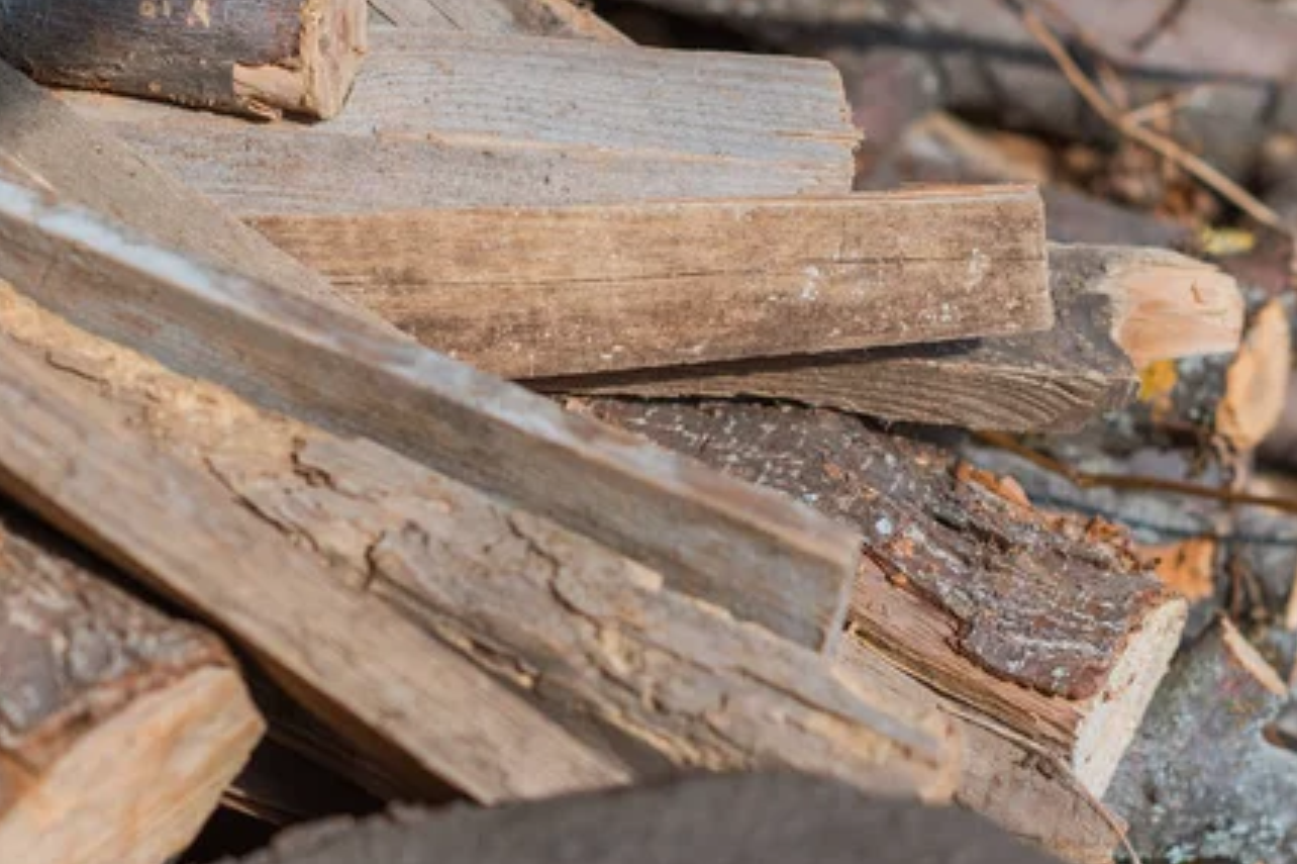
### Has the split log near x=504, y=592 got more than 0.3m of space between it and the camera? Return JSON.
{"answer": true}

### Camera-to-long narrow board near x=516, y=131 range? (in m) Return JSON.
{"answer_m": 0.837}

### Would you say pixel x=150, y=292 sits under 2m away from the camera? Return JSON.
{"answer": true}

